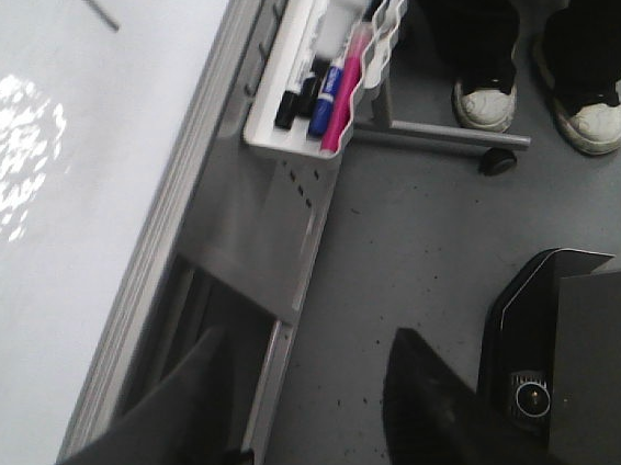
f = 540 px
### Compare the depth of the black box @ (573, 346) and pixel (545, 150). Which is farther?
pixel (545, 150)

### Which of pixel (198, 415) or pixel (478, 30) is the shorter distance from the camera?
pixel (198, 415)

